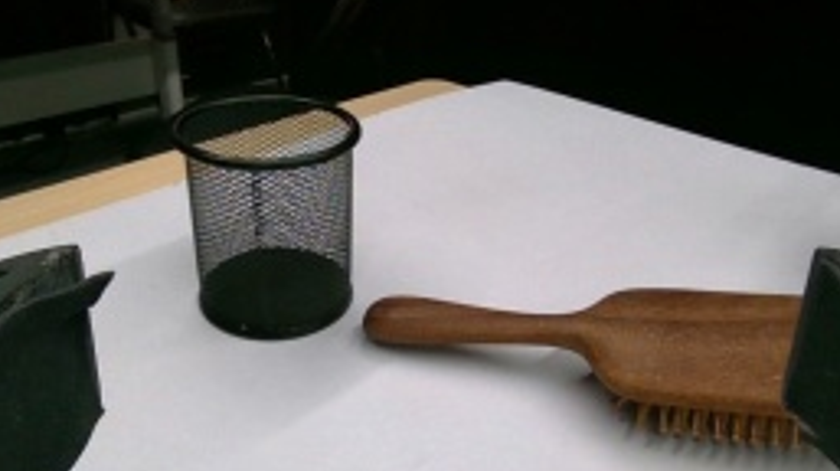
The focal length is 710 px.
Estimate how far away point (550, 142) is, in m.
0.604
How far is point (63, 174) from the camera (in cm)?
193.4
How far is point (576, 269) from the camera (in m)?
0.427
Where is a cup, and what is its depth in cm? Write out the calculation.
Pixel: (266, 276)
Opposite edges: (264, 96), (264, 338)
Size in pixels = 338 - 96 = 242 px
Real size ≈ 12.7 cm
Depth = focal length × real size / size in pixels = 710 × 12.7 / 242 = 37.3 cm
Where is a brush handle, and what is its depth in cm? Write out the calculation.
Pixel: (406, 318)
Opposite edges: (364, 321), (576, 325)
Size in pixels = √((576 - 364)² + (325 - 321)²) = 212 px
Real size ≈ 10.1 cm
Depth = focal length × real size / size in pixels = 710 × 10.1 / 212 = 33.8 cm
